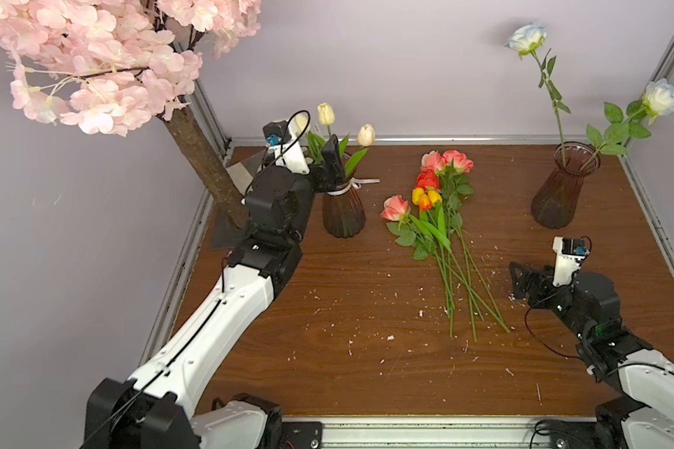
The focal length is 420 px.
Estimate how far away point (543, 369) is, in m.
0.834
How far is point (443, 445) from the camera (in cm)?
76.2
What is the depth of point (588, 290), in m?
0.660
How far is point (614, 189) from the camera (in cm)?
112.9
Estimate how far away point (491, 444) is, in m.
0.761
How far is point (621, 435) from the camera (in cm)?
63.7
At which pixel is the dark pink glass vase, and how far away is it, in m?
(553, 206), 1.007 m
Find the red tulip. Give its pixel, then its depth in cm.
(428, 179), 107.8 cm
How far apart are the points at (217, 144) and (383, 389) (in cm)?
83.2
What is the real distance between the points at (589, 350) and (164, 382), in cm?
58.2
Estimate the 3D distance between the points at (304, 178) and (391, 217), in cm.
41.2
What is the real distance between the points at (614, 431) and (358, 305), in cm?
51.3
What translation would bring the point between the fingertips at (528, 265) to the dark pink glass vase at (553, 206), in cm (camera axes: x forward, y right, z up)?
13.5, 10.1, 11.3
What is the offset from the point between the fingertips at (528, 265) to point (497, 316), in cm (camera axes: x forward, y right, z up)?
1.2, -6.2, -11.1
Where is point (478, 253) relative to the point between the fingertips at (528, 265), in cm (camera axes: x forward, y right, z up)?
12.5, -8.0, 0.2
